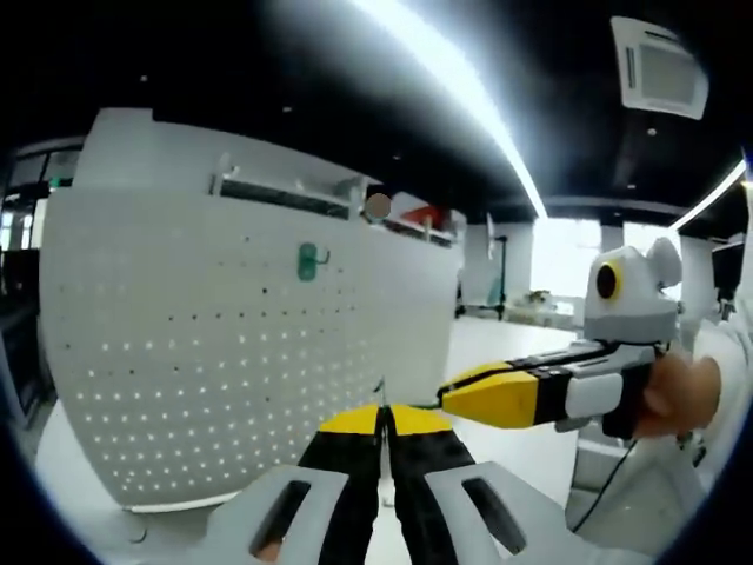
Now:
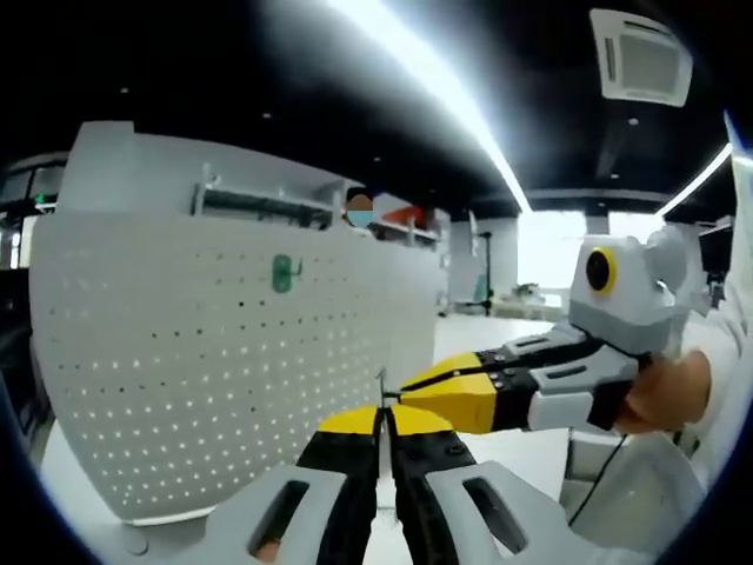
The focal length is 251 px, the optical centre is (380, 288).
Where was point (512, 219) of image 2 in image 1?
[528, 224]
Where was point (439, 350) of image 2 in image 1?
[452, 351]
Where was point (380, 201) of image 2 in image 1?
[398, 200]
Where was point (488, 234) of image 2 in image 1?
[504, 238]
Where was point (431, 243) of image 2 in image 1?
[446, 244]
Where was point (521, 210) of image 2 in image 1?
[537, 215]
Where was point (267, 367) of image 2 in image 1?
[286, 356]
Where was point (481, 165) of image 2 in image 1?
[499, 168]
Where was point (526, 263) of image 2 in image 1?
[540, 269]
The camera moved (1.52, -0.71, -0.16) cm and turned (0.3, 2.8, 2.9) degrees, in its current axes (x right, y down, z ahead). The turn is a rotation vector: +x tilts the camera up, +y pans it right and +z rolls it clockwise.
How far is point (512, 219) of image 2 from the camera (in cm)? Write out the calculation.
Same point in image 1: (528, 224)
Lens distortion: too large to triangulate
Estimated depth: about 476.6 cm
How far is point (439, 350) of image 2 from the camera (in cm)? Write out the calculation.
Same point in image 1: (452, 351)
Lens distortion: small
Corrected for the turn = (452, 351) rotated by (-0.3, -2.8, -2.9) degrees = (442, 348)
Shift in x = 442 - 439 = 3 px, too small to triangulate
Estimated depth: about 104.2 cm
